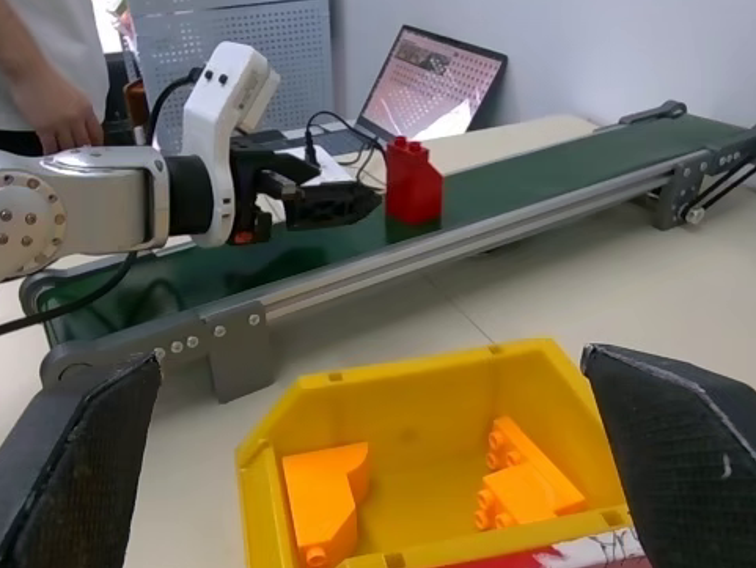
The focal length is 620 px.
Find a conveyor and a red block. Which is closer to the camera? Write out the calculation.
Conveyor: at (187, 304), depth ≈ 39.6 cm
Red block: at (415, 183), depth ≈ 45.6 cm
Compare the depths: 39.6 < 45.6
Answer: conveyor
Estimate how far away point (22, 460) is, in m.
0.066
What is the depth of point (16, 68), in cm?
79.6
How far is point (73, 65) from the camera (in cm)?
92.4
